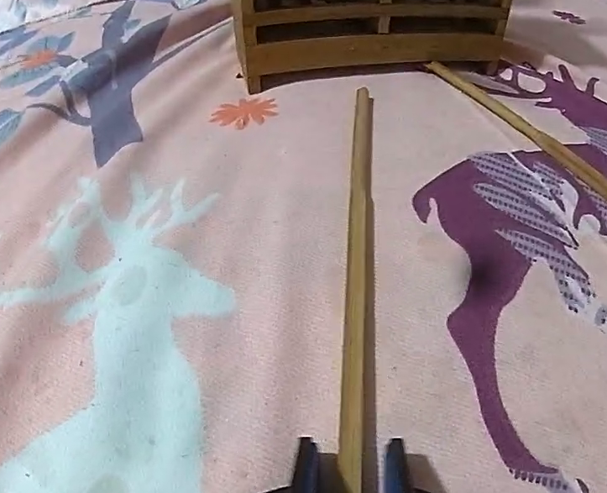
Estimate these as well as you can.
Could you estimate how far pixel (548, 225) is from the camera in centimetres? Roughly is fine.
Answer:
18 centimetres.
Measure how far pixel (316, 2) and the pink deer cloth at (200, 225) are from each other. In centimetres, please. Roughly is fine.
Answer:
13 centimetres.
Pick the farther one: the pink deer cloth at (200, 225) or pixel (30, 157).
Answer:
Pixel (30, 157).
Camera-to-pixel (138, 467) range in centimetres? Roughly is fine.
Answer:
12 centimetres.
